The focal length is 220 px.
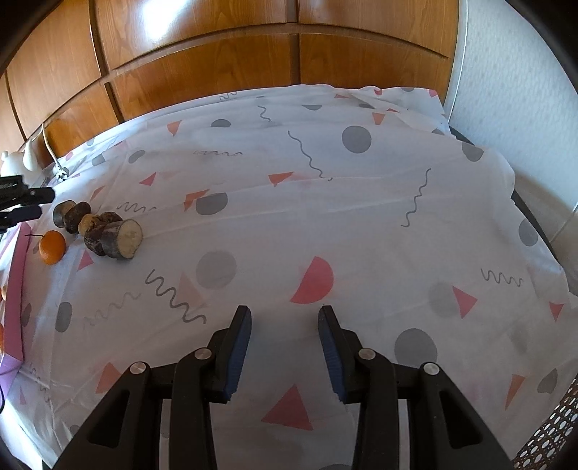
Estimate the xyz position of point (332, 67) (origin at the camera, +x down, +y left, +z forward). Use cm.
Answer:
(-35.7, -9.3, 31.0)

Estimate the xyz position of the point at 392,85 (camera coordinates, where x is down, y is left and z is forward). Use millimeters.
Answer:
(-358, -232, 333)

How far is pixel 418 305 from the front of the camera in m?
0.124

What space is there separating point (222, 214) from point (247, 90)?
0.315 m

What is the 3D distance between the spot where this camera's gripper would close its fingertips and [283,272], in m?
0.027

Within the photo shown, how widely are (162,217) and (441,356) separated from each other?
0.808 ft

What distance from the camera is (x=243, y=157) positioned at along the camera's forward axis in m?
0.231

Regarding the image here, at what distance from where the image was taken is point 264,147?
0.235 meters

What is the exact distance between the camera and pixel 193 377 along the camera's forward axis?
0.197ft

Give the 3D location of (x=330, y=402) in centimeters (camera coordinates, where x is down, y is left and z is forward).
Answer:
(7.8, -2.4, 9.5)

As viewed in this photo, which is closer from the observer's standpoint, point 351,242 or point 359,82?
point 351,242

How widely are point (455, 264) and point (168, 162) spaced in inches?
12.95

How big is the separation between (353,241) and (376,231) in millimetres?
22

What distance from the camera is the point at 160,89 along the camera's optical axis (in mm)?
296

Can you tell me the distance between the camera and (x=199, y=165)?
0.229 m

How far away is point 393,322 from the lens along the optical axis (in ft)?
0.391

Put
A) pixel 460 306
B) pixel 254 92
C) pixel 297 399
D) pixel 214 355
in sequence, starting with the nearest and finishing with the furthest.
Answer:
1. pixel 214 355
2. pixel 297 399
3. pixel 460 306
4. pixel 254 92

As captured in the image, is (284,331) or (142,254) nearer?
(284,331)

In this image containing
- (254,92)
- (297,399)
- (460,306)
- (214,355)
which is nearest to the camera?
(214,355)

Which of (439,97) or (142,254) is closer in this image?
(142,254)

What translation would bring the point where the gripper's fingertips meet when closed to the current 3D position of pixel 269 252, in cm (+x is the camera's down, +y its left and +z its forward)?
(-3.6, 1.1, 2.4)

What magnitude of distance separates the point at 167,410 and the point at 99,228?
0.164 m

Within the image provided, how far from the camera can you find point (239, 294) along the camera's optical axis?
0.446 feet

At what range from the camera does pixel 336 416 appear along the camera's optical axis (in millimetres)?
90

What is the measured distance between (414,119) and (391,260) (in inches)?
11.63

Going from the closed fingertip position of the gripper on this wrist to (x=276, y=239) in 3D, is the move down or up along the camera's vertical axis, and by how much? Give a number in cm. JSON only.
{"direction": "up", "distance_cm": 4.6}

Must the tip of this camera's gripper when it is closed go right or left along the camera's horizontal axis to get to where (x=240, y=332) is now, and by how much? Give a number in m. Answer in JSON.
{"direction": "left", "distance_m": 0.020}
